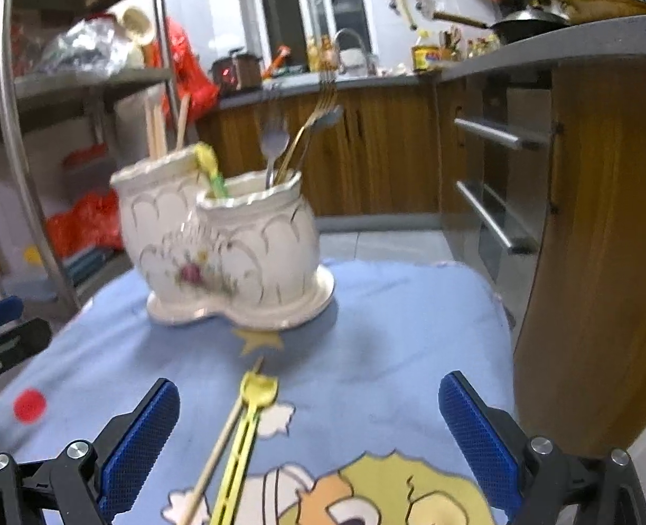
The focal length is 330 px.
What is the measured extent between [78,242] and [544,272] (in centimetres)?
92.2

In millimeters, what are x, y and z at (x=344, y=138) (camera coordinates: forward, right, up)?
(1464, 102, 587)

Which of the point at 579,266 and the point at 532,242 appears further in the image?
the point at 532,242

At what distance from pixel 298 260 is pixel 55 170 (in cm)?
95.2

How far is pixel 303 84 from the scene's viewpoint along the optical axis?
4.466ft

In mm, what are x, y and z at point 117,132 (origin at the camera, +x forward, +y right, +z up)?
(903, -702, 468)

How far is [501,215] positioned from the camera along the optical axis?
0.69 metres

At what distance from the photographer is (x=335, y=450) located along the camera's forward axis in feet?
0.52

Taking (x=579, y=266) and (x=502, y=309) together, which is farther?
(x=579, y=266)

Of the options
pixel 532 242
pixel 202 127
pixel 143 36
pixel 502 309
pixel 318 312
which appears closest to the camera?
pixel 318 312

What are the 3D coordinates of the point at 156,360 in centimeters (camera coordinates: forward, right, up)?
(24.0, -14.1, -8.1)

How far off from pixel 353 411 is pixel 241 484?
3.17 inches

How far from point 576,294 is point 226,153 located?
1602mm

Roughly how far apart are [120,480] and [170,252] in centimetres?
19.7

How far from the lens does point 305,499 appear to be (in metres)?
0.13

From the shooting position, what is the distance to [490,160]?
2.422ft

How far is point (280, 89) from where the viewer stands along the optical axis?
4.528ft

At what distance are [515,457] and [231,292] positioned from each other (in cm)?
21.5

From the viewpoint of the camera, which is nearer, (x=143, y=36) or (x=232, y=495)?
(x=232, y=495)

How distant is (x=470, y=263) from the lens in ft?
3.38

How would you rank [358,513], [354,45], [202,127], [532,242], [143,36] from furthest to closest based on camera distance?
[354,45]
[202,127]
[143,36]
[532,242]
[358,513]

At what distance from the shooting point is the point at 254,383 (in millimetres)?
208

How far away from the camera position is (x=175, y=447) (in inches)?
6.49
